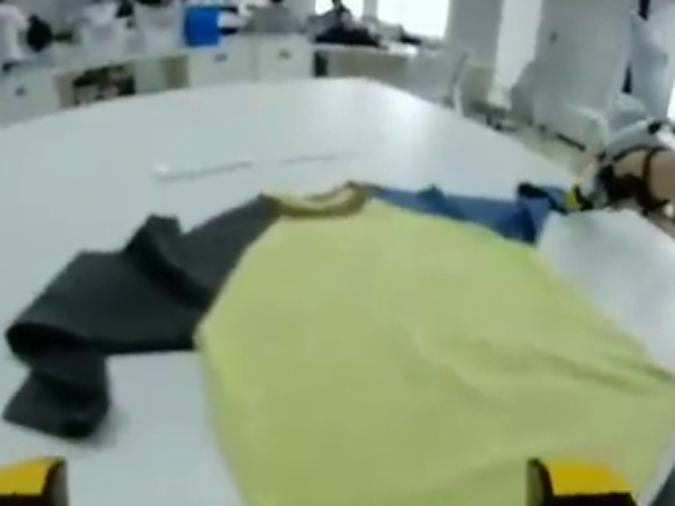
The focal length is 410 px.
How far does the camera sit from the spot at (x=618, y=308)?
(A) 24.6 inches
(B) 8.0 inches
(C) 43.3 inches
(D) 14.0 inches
(D) 14.0 inches
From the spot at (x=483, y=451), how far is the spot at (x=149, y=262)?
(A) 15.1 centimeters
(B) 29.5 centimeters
(B) 29.5 centimeters
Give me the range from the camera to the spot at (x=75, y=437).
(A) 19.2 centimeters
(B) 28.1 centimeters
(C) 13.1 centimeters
(A) 19.2 centimeters
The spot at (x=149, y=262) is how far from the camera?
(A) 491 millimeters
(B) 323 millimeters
(B) 323 millimeters
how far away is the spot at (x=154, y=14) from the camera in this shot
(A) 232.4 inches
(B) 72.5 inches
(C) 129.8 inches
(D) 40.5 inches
(B) 72.5 inches
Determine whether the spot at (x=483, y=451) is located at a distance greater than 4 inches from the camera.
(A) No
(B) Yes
(B) Yes
